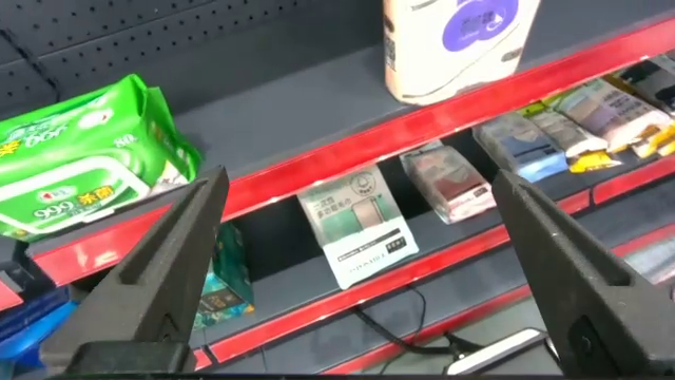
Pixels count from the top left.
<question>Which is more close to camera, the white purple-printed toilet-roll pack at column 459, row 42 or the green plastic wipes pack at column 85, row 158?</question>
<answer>the green plastic wipes pack</answer>
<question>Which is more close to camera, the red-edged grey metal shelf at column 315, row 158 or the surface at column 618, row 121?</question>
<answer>the red-edged grey metal shelf at column 315, row 158</answer>
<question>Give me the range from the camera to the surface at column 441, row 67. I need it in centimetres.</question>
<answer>34.6 cm</answer>
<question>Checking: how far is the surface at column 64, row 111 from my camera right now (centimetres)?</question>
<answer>29.8 cm</answer>
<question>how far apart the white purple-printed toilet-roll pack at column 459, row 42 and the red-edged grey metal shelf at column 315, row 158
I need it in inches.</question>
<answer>7.1 in</answer>
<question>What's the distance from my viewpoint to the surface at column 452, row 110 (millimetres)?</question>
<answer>392 mm</answer>
